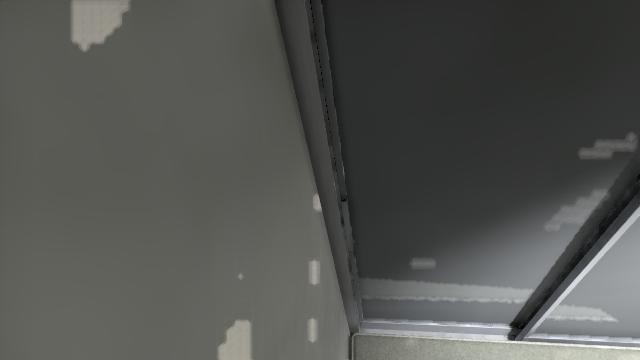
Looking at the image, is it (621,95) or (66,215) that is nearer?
(66,215)

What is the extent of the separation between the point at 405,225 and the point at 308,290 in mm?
411

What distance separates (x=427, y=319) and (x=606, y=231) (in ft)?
2.491

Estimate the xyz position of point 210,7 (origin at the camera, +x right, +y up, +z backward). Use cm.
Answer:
(-9.9, 15.6, -20.9)

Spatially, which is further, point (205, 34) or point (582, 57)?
point (582, 57)

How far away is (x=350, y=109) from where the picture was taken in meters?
0.531

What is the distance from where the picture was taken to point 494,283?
876 millimetres

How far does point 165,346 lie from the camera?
0.140 metres

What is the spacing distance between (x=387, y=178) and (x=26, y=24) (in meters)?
0.626

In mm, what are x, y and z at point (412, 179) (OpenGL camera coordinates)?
(252, 1, -629)

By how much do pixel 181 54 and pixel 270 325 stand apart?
0.297 meters

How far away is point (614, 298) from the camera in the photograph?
0.797 m

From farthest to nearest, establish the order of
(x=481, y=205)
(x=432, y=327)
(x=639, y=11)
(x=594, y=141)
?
(x=432, y=327) > (x=481, y=205) > (x=594, y=141) > (x=639, y=11)

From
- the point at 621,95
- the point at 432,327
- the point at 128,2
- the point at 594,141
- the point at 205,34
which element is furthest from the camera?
the point at 432,327

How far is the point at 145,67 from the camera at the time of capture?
5.52 inches

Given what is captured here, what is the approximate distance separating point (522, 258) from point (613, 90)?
0.554 m

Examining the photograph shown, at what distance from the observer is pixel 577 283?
0.770 meters

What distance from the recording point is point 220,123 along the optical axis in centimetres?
21.2

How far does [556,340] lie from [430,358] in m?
0.574

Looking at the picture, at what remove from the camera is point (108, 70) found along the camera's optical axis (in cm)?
11.9

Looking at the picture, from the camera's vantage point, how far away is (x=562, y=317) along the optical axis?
2.973ft

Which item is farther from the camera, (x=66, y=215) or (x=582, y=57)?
(x=582, y=57)

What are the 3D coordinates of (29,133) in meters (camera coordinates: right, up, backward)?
(-0.112, 0.018, -0.089)
